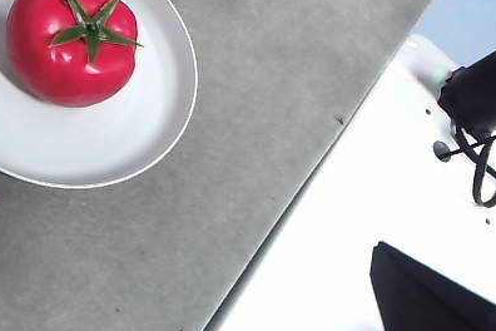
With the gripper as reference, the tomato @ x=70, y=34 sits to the left.
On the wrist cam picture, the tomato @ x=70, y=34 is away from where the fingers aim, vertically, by 3 millimeters up.
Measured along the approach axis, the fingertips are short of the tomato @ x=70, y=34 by 227 millimeters.
